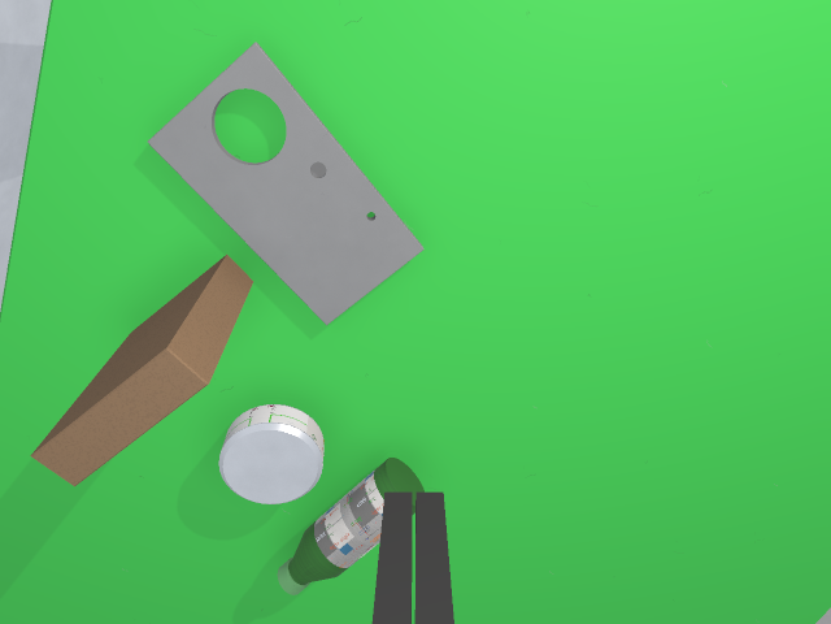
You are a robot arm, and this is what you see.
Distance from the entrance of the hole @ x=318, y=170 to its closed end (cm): 0.4 cm
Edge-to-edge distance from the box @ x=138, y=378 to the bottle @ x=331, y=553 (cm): 19.2 cm
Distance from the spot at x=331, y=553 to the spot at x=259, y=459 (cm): 11.1 cm
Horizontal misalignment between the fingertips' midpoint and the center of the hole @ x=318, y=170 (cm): 4.9 cm
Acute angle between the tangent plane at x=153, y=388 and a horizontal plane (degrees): 0 degrees
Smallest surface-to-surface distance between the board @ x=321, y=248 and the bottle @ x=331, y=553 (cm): 13.9 cm
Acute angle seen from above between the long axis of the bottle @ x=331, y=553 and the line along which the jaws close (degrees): 44 degrees
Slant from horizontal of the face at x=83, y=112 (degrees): 0 degrees
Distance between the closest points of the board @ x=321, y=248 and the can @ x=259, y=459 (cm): 8.5 cm
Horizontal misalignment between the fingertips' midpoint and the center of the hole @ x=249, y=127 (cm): 10.1 cm
